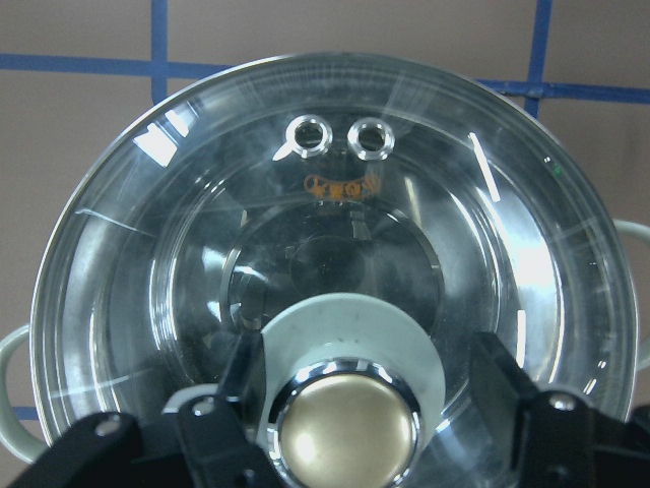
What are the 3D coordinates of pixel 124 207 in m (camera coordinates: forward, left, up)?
(0.180, 0.079, 0.013)

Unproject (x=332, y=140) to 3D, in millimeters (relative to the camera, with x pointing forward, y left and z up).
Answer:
(177, 0, 38)

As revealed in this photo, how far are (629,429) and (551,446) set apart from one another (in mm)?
27

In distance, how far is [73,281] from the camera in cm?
17.9

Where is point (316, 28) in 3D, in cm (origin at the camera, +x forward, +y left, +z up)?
(30.0, 1.1, 13.5)

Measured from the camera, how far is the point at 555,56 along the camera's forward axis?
1.005 ft

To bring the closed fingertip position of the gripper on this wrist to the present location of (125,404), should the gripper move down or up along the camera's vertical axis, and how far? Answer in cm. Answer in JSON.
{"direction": "down", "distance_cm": 3.2}

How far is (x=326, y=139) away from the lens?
7.03 inches

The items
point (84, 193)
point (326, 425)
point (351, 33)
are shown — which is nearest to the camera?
point (326, 425)

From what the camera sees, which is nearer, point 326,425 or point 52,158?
point 326,425

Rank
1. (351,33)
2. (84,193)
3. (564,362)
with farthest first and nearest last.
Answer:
1. (351,33)
2. (564,362)
3. (84,193)

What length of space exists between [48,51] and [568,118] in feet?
1.104

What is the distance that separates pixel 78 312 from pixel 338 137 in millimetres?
120

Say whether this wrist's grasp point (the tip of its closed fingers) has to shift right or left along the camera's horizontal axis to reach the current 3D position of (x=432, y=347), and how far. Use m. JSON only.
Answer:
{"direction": "right", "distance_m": 0.021}

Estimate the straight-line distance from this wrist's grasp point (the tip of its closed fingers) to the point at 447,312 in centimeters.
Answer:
11.3

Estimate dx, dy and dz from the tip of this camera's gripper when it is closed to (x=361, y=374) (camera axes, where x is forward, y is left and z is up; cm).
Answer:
(-2.9, 0.4, 0.2)

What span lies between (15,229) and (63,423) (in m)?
0.184

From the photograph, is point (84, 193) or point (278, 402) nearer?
point (278, 402)

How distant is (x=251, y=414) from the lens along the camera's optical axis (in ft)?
0.411

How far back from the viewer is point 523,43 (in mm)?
304

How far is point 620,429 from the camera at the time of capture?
9.8 centimetres

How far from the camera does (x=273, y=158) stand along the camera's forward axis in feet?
0.633

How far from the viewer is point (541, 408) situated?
0.356ft

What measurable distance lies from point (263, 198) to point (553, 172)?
0.120m

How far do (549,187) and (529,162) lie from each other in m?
0.013

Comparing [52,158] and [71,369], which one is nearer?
[71,369]

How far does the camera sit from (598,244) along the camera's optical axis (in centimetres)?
18.1
